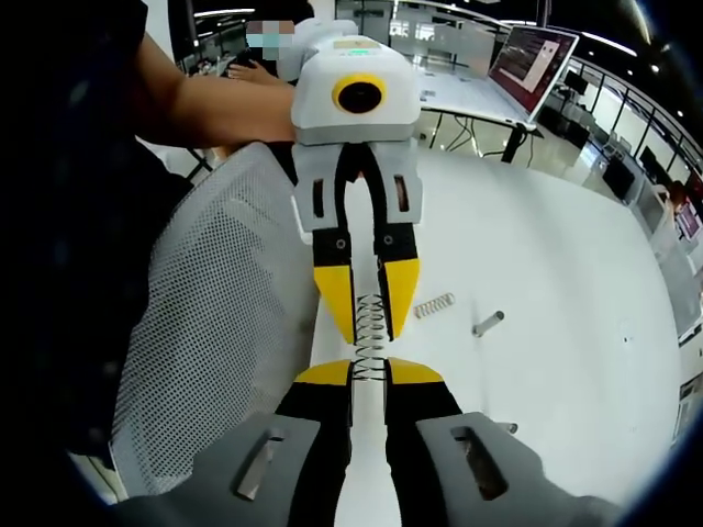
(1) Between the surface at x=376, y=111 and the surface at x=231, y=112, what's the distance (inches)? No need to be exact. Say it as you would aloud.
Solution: Seven inches.
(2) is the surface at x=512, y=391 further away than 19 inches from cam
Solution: No.
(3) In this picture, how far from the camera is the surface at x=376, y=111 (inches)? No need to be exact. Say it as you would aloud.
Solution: Four inches.
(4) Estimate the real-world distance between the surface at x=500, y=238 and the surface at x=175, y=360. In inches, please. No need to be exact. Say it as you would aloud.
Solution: Eighteen inches.
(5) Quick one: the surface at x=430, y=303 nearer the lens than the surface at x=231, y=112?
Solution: No.
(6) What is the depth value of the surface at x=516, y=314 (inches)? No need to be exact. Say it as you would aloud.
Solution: Ten inches.
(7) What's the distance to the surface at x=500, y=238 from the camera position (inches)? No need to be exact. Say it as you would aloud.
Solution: Thirteen inches.
